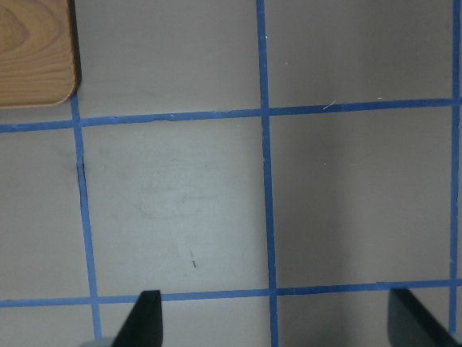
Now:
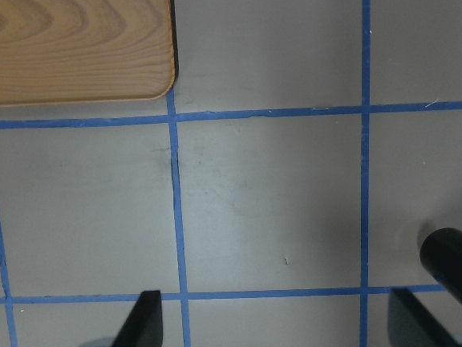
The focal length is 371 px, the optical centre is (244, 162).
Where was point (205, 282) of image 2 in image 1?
[115, 286]
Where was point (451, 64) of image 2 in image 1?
[346, 67]
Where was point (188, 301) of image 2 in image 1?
[99, 305]
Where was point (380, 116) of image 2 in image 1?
[279, 118]
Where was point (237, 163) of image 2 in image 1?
[142, 166]
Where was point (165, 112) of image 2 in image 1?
[70, 118]
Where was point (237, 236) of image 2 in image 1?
[144, 239]
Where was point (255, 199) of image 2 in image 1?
[161, 202]
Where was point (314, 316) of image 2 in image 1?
[224, 319]
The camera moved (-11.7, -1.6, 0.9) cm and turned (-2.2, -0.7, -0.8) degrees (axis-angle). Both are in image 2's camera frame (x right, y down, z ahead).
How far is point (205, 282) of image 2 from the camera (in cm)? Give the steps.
Match in image 1: (115, 286)
Lens distortion: small
Without the rotation = (115, 286) rotated by (2.2, 0.7, 0.8) degrees = (120, 268)
Parallax in x = 120 - 205 = -85 px
Pixels from centre = 120 - 244 = -124 px
Depth = (focal length * move right - pixels from centre * move ahead) / parallax = (371 * (-11.7) - (-124) * 0.9) / (-85) = (-4340.7 - (-111.6)) / (-85) = -4229.1 / (-85) = 49.8 cm
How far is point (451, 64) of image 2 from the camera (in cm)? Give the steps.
Match in image 1: (346, 67)
Lens distortion: small
Without the rotation = (346, 67) rotated by (2.2, 0.7, 0.8) degrees = (353, 53)
Parallax in x = 353 - 451 = -98 px
Pixels from centre = 353 - 244 = 109 px
Depth = (focal length * move right - pixels from centre * move ahead) / parallax = (371 * (-11.7) - 109 * 0.9) / (-98) = (-4340.7 - 98.1) / (-98) = -4438.8 / (-98) = 45.3 cm
